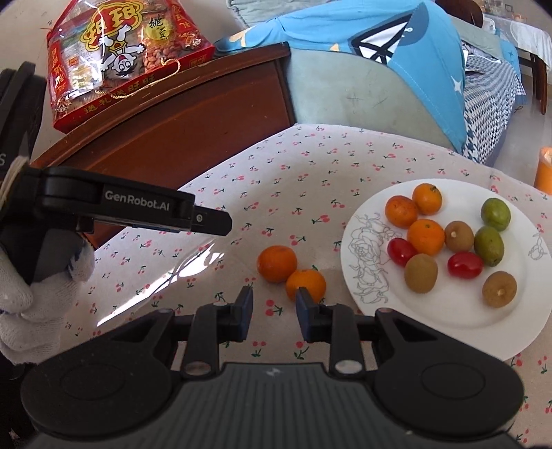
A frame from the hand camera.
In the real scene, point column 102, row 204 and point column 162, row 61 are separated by 20 inches, point to point.
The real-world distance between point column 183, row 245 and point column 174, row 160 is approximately 7 inches.
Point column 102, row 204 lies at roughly 4 inches from the camera.
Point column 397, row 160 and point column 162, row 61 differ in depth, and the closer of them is point column 397, row 160.
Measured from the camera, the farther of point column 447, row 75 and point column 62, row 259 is point column 447, row 75.
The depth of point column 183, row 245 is 11 inches.
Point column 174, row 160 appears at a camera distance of 15 inches.
